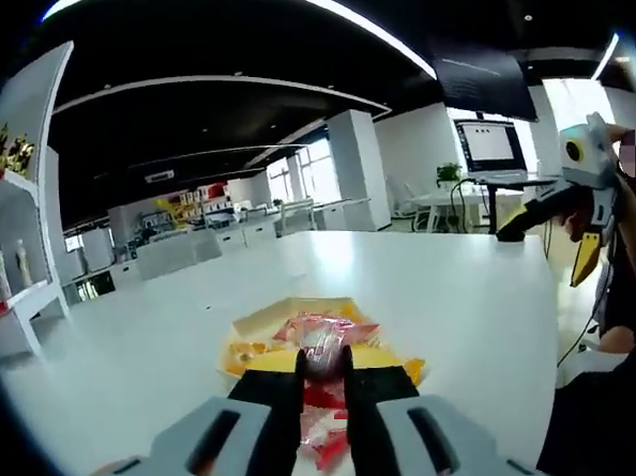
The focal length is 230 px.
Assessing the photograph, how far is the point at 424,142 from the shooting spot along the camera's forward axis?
404.6cm

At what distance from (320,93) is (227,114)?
1.664m

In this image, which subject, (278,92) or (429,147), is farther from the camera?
(429,147)

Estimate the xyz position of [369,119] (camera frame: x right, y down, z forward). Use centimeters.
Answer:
(107.7, -249.2, 419.3)

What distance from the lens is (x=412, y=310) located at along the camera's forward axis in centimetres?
31.9

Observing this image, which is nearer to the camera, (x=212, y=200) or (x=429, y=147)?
(x=429, y=147)

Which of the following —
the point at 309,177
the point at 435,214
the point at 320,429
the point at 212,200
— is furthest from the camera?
the point at 212,200

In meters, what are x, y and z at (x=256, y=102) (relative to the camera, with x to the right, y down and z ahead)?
(-1.032, -2.235, 3.151)

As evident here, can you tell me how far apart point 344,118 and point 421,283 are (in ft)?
14.380

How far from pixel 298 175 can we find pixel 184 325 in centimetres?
521.8

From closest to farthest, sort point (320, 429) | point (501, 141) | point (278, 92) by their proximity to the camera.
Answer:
1. point (320, 429)
2. point (501, 141)
3. point (278, 92)

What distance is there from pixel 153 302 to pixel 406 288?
678 mm

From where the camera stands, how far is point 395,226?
4.051m

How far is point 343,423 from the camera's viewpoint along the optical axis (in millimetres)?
141

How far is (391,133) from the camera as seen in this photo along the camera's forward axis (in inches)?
179.27

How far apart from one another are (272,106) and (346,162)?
5.828 feet

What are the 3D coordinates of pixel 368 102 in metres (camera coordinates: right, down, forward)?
(0.973, -2.638, 3.743)

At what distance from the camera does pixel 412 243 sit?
65.9cm

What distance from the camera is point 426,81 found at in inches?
119.77

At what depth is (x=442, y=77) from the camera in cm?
52.6

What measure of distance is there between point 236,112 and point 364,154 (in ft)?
8.176

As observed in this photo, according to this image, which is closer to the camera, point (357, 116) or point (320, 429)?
point (320, 429)

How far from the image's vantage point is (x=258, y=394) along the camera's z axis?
6.2cm
